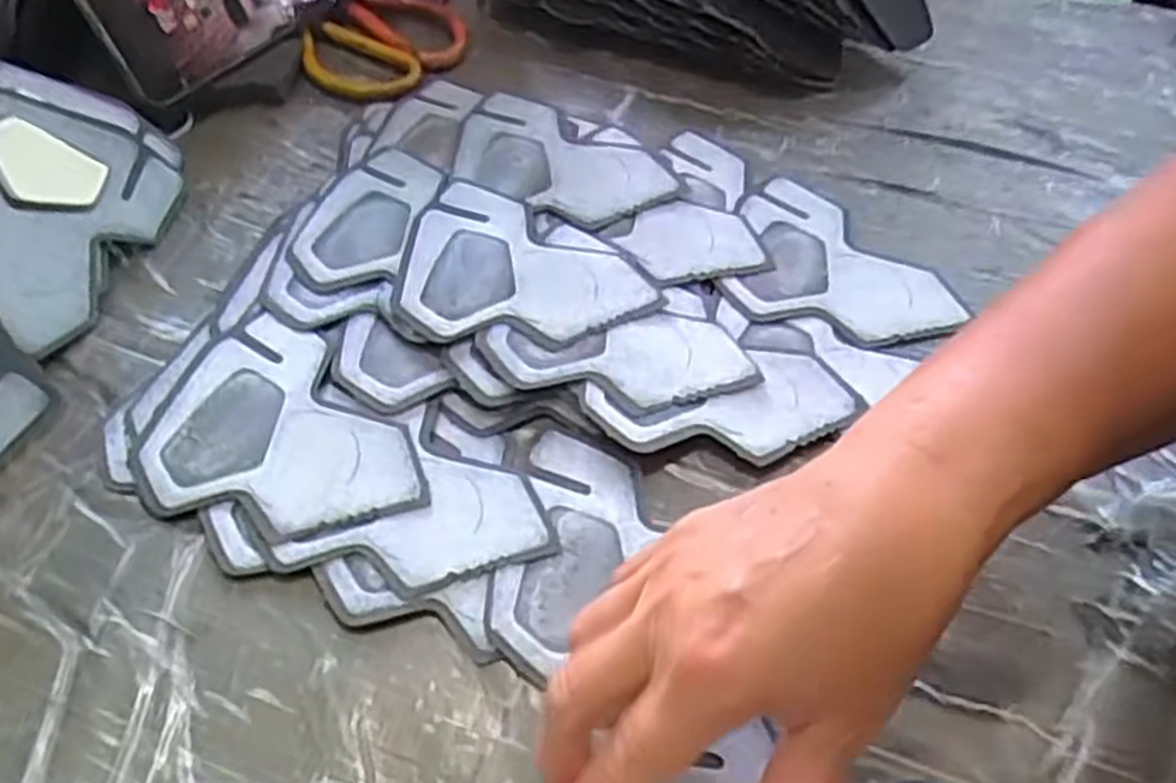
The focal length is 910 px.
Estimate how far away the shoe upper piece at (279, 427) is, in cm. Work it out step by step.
Endpoints: (136, 486), (423, 486)
Actual size ≈ 12.4 cm
Size in pixels = 423 - 136 = 287 px
Distance from the camera = focal length * actual size / size in pixels = 910 * 12.4 / 287 = 39.3 cm
